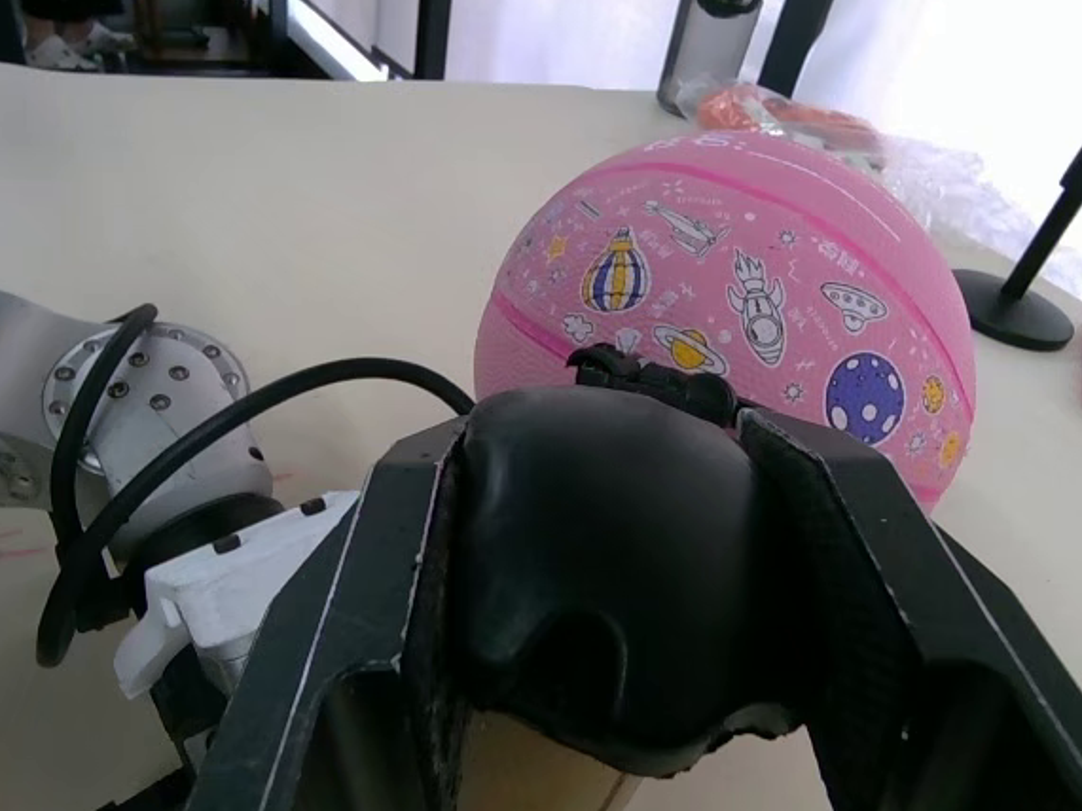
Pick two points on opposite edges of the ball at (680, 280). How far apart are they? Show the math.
True size ≈ 15.5 cm
Endpoints: (518, 240), (973, 352)
Size in the image = √((973 - 518)² + (352 - 240)²) = 469 px
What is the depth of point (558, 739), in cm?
6.4
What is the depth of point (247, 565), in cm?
17.1
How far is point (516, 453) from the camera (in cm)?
7.4
